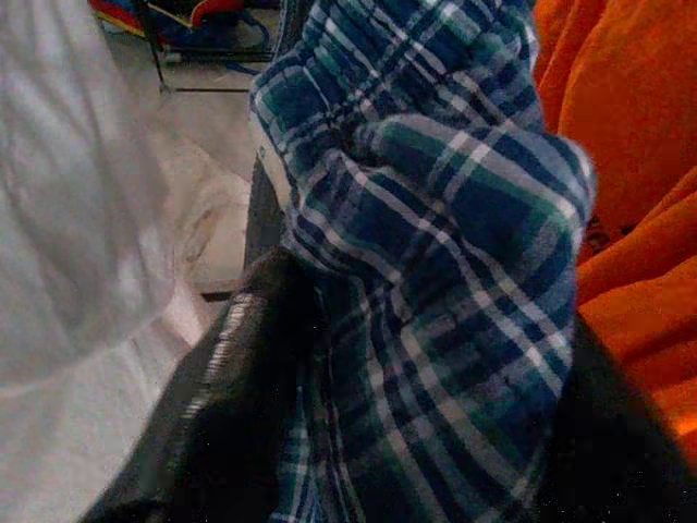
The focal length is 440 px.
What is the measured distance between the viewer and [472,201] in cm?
5.9

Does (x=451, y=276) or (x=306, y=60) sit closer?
(x=451, y=276)

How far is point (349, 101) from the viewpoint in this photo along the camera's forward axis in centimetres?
8.3

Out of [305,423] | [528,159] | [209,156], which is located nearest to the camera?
[528,159]

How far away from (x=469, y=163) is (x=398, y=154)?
12mm

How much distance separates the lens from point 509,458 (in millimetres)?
56

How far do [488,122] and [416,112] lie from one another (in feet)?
0.041

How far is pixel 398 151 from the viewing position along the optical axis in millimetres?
66

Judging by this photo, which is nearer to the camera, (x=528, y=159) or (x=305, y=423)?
(x=528, y=159)

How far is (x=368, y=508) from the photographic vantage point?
0.065m

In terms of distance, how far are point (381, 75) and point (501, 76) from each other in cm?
2.1

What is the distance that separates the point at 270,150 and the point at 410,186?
0.035 metres

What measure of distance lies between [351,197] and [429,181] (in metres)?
0.013

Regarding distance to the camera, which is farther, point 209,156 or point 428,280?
point 209,156

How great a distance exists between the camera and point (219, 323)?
67 millimetres

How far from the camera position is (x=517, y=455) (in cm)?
5.6

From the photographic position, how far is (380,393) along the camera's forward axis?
0.067 meters

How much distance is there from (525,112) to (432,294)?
3.5 centimetres

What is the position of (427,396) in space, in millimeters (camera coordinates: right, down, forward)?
(11, 19, 61)

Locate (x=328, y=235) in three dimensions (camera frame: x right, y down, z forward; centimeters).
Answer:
(-0.4, -0.3, 7.2)

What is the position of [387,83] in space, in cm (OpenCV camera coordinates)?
(0.7, -3.1, 7.9)

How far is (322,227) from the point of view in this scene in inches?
2.86

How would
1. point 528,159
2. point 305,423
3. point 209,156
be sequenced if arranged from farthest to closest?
point 209,156, point 305,423, point 528,159
